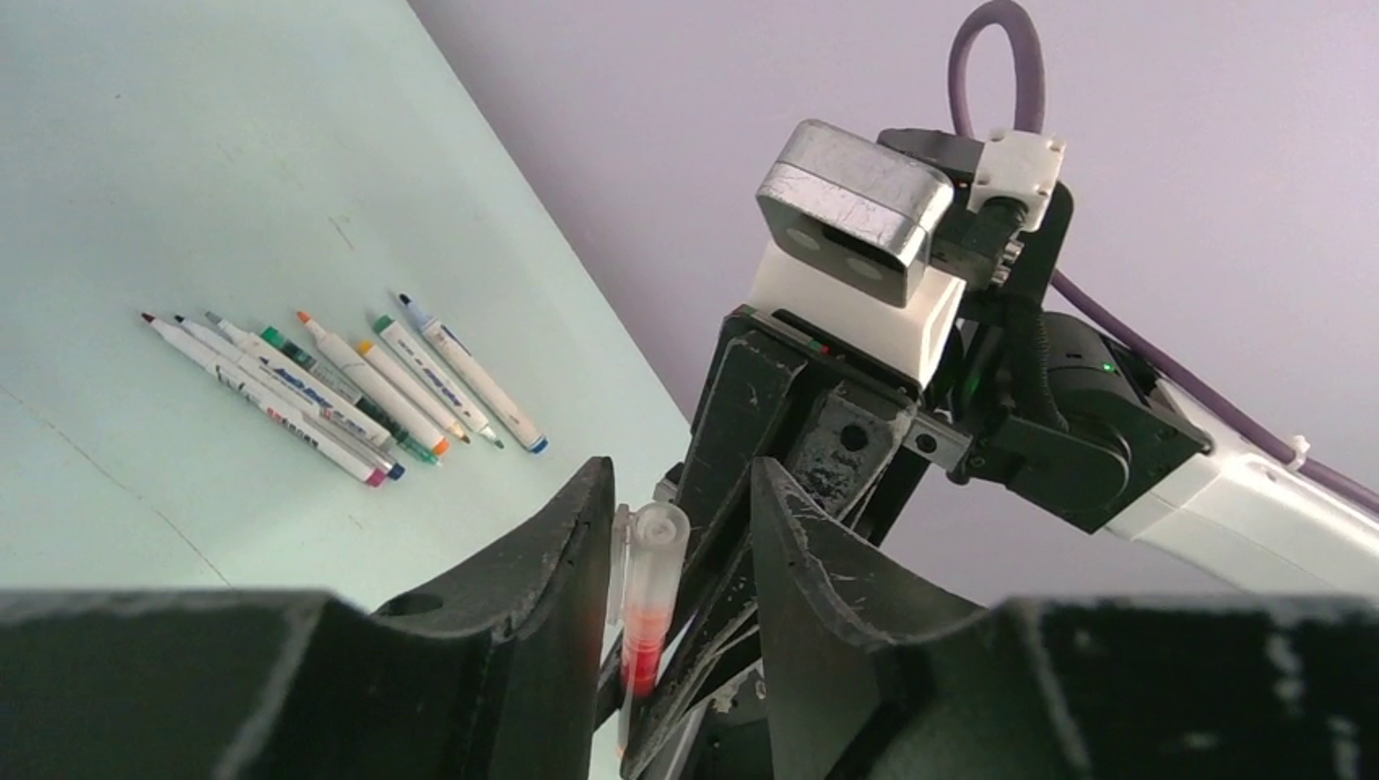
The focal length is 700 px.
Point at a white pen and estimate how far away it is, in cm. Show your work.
Location: (428, 325)
Opposite edges: (401, 294), (542, 449)
Span in pixels = √((542 - 401)² + (449 - 294)²) = 210 px
Physical span ≈ 13.9 cm
Depth = focal length · physical span / span in pixels = 700 · 13.9 / 210 = 46.3 cm
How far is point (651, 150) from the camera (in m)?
0.667
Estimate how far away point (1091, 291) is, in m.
0.602
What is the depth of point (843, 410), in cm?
18.7
